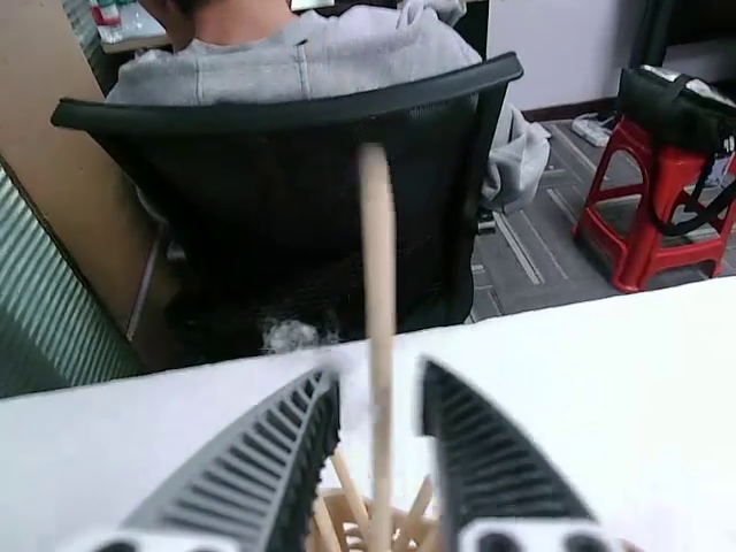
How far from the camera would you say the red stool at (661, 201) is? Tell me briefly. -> About 129.8 centimetres from the camera.
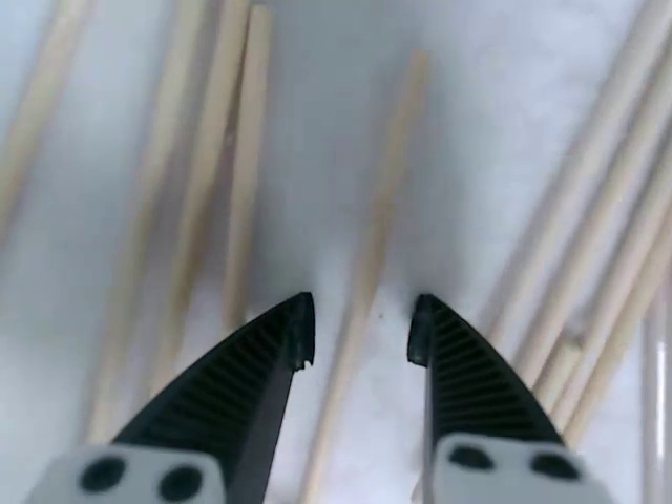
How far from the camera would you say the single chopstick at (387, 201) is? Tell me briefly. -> About 12.0 centimetres from the camera.
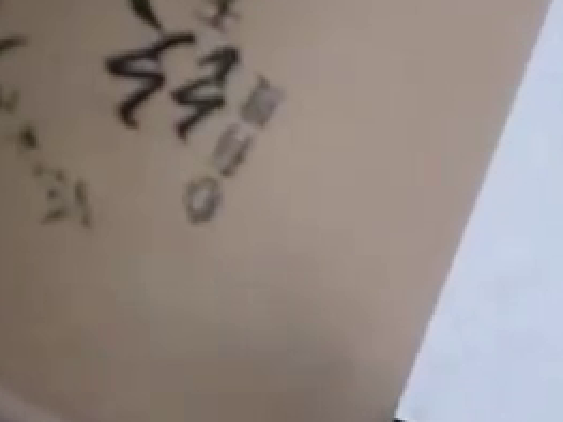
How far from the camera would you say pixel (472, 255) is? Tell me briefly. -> About 15.8 centimetres from the camera.
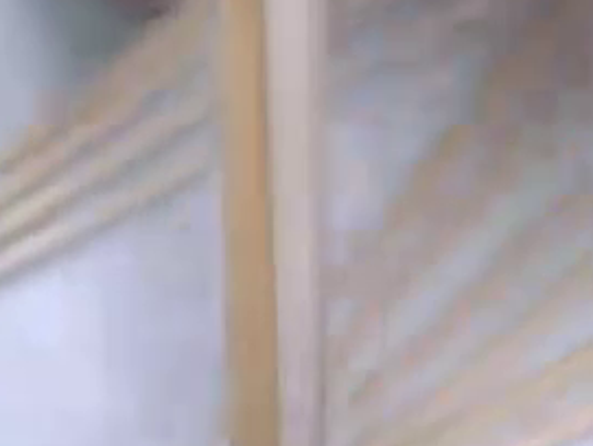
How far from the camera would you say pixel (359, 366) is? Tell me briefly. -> About 24.3 centimetres from the camera.
